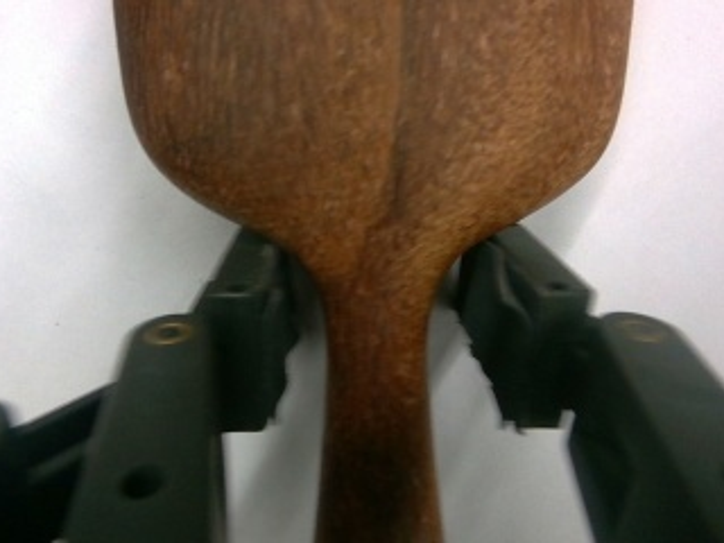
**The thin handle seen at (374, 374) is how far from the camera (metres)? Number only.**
0.079

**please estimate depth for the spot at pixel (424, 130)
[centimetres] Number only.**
7.1

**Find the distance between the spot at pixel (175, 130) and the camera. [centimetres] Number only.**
7.1

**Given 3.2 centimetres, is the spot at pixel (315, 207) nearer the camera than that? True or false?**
False

